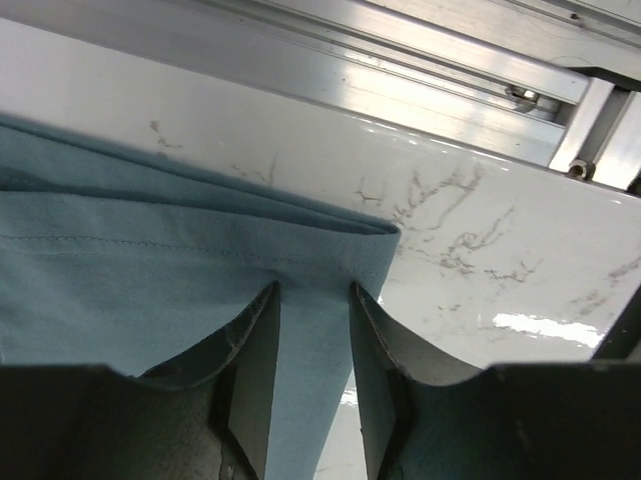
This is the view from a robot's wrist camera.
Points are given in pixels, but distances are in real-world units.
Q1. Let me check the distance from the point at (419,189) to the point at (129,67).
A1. Roughly 4.1 inches in a straight line.

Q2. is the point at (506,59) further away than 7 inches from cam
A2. no

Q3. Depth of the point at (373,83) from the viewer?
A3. 5.7 inches, roughly.

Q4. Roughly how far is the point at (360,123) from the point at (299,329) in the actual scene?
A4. Around 3.3 inches, point to point.

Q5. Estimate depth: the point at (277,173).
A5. 5.4 inches from the camera.

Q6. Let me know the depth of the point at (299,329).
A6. Around 6.3 inches.

